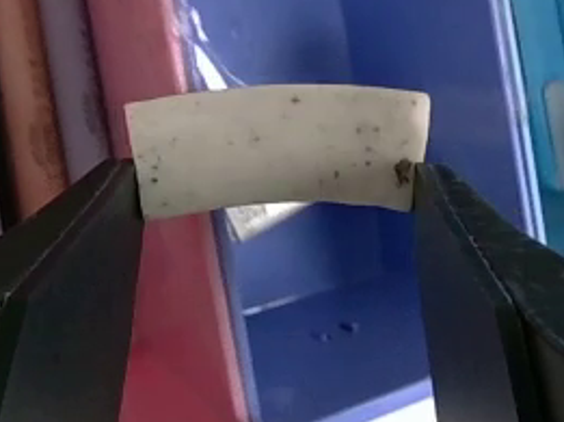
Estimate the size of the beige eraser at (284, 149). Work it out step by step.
Real span ≈ 4.9 cm
Endpoints: (136, 153), (425, 146)
Apparent span = sqrt((425 - 136)^2 + (153 - 146)^2) = 289 px
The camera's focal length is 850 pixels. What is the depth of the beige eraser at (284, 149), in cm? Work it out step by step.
Depth = focal length * real span / apparent span = 850 * 4.9 / 289 = 14.4 cm
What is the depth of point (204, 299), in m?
0.165
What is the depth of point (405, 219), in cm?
24.1
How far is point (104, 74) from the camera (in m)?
0.207
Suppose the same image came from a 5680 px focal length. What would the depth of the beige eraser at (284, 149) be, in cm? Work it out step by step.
Depth = focal length * real span / apparent span = 5680 * 4.9 / 289 = 96.3 cm
